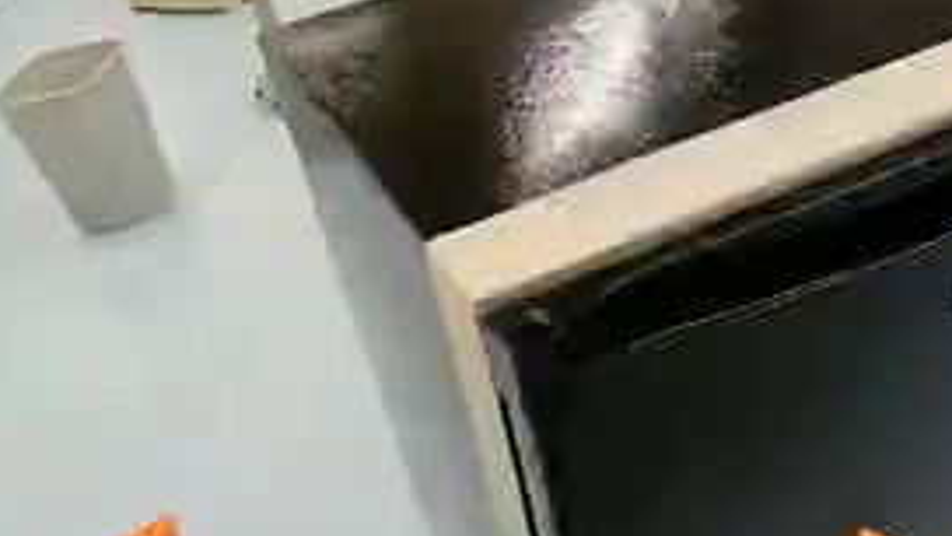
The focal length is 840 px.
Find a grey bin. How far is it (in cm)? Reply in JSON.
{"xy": [78, 113], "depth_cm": 189.4}
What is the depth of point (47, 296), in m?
1.916
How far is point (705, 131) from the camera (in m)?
0.371
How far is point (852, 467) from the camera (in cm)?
40.6
